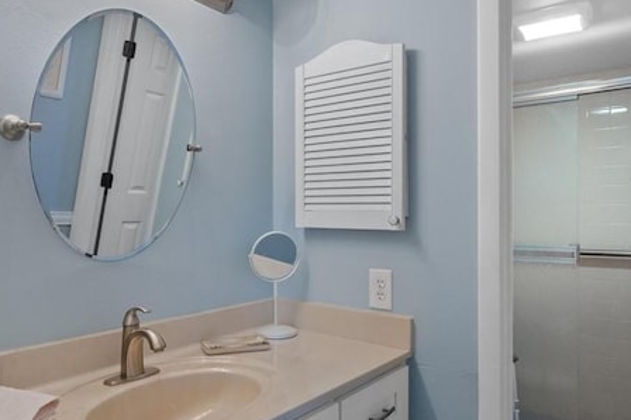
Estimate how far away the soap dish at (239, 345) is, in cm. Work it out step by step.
Opposite edges: (200, 347), (269, 342)
Physical span: about 20.7 cm
Span in pixels = sqrt((269 - 200)^2 + (347 - 342)^2) = 69 px
Focal length: about 470 px
Depth = focal length * physical span / span in pixels = 470 * 20.7 / 69 = 141.0 cm
